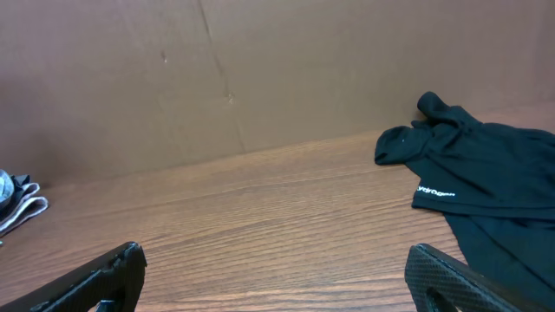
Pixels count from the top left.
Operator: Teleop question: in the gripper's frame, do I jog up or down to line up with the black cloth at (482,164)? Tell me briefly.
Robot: Shift down.
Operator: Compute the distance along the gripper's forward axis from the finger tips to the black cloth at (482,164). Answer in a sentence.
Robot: Along the gripper's pointing direction, the black cloth at (482,164) lies ahead of the fingertips by 0.270 m.
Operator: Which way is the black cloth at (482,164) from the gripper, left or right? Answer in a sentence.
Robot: To reach the black cloth at (482,164), the hand has to go right.
